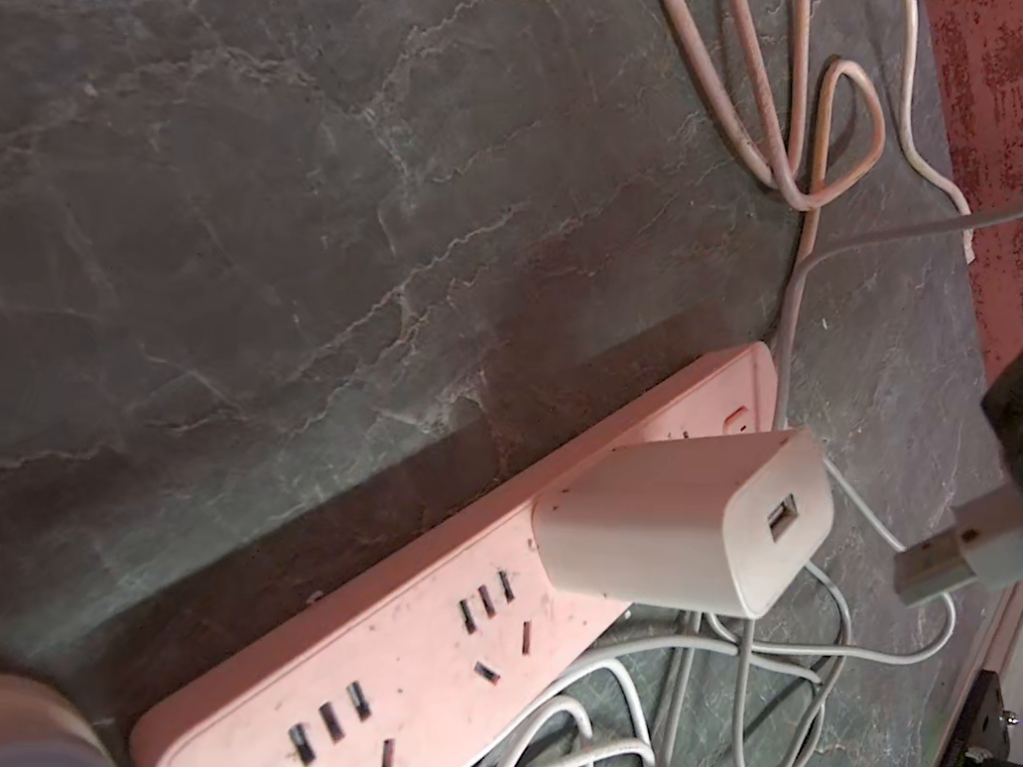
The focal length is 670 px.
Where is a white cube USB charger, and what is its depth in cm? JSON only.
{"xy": [683, 532], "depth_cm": 13.7}
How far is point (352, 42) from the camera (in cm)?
17.5
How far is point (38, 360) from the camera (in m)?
0.13
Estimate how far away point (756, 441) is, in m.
0.16
